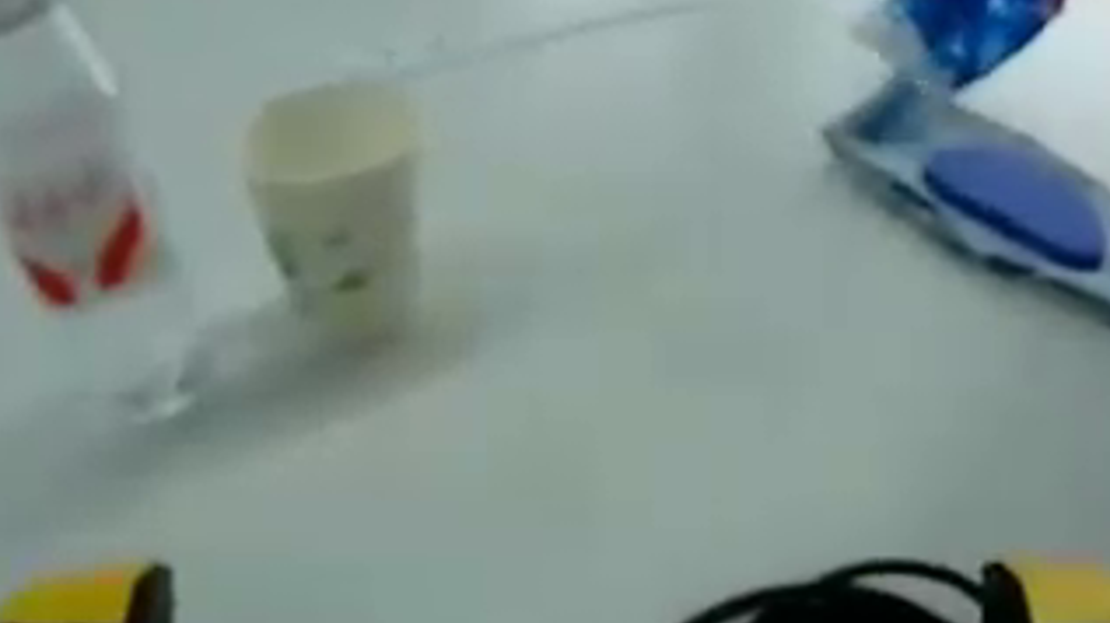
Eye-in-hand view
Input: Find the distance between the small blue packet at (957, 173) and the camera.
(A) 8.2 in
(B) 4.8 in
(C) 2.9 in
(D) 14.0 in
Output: D
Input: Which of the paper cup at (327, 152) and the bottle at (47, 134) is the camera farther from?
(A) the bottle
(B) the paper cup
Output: B
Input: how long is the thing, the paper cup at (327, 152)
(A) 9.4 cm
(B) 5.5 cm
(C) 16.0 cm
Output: A
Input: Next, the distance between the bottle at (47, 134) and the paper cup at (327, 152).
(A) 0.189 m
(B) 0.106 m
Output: B
